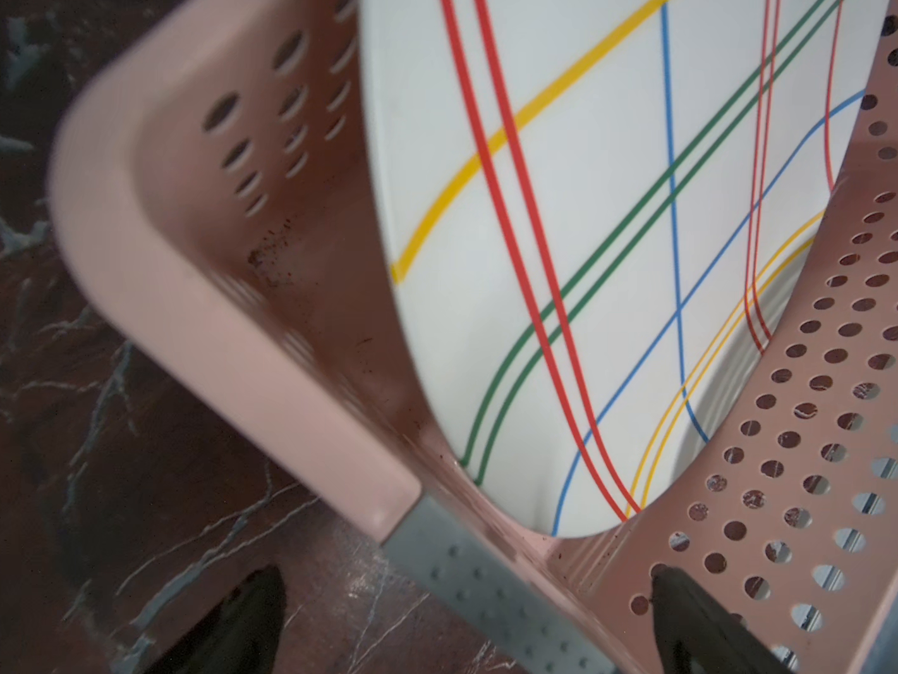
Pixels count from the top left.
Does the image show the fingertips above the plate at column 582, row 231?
no
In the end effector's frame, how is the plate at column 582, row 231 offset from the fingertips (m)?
right 0.027 m / up 0.066 m / forward 0.037 m
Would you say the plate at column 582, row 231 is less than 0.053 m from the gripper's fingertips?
no
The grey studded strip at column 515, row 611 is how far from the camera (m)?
~0.075 m
